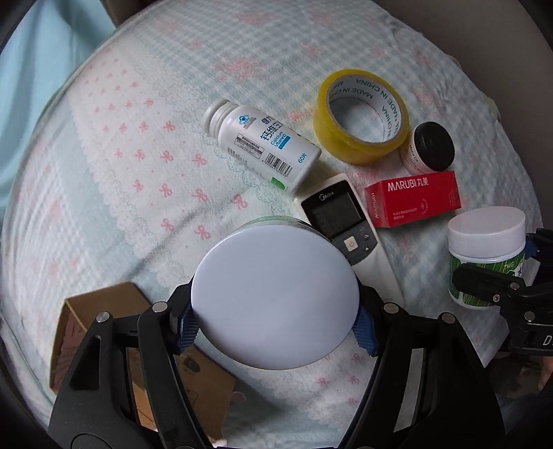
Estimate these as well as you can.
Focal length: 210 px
Q: For my lab report, what is the width of the pill bottle located at (265,145)? I need it in centimeters. Just the number.
A: 4.9
Q: how far apart the soft bedspread located at (123,190) and the pill bottle located at (265,145)
I need it in centimeters. Just the number.
A: 18.6
